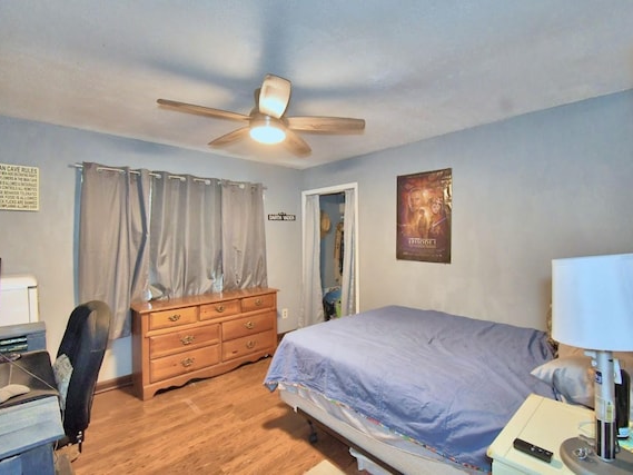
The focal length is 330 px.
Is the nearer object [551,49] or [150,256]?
[551,49]

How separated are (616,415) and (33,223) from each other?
375 cm

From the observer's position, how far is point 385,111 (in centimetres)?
242

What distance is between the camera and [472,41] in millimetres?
1527

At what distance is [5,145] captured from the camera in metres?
2.61

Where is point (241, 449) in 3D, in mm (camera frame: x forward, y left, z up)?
(2182, 484, -1396)

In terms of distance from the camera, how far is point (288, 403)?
2.36m

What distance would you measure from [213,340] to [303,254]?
1.67 metres

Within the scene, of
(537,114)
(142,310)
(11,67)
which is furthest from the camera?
(142,310)

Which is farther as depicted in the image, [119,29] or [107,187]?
[107,187]

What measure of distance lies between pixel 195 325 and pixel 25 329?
4.09 feet

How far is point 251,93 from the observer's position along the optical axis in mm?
2136

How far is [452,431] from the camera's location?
138cm

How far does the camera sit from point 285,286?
434cm

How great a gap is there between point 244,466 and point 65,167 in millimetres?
2738

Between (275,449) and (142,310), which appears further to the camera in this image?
(142,310)

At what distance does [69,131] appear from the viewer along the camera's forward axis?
2873mm

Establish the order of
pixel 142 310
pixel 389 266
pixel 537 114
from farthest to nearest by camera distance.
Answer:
pixel 389 266 > pixel 142 310 > pixel 537 114

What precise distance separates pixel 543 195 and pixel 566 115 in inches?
22.2

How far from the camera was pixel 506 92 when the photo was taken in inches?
81.8

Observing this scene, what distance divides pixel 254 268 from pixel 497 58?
310 cm

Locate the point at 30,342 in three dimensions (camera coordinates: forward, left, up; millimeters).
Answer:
(2093, 1746, -641)

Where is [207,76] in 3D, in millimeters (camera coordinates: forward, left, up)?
(1893, 613, 914)
